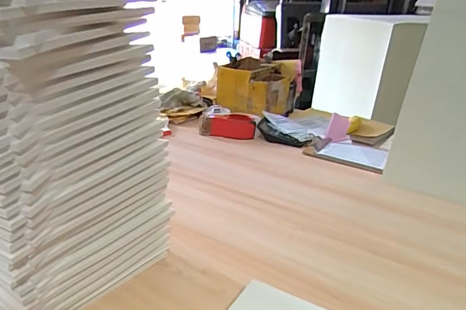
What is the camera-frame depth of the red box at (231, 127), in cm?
116.4
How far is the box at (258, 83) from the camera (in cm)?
132.8
